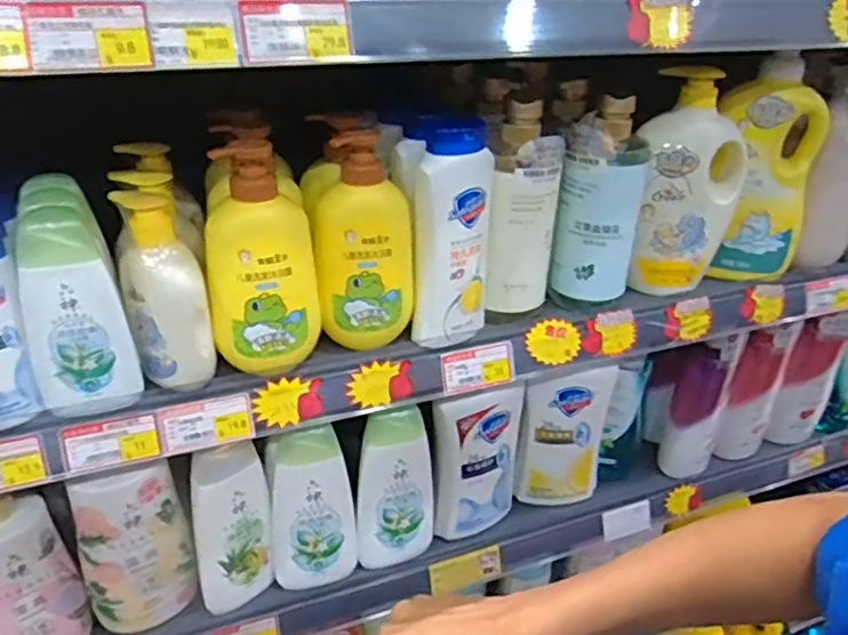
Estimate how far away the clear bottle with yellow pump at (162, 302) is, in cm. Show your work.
Edges: (143, 192), (183, 390)
True span ≈ 16.0 cm
Apparent span = sqrt((183 - 143)^2 + (390 - 192)^2) = 202 px
Focal length ≈ 670 px
Depth = focal length * true span / apparent span = 670 * 16.0 / 202 = 53.1 cm
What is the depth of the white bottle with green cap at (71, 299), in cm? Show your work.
Edges: (38, 207), (100, 412)
True span ≈ 16.1 cm
Apparent span = sqrt((100 - 38)^2 + (412 - 207)^2) = 214 px
Depth = focal length * true span / apparent span = 670 * 16.1 / 214 = 50.4 cm
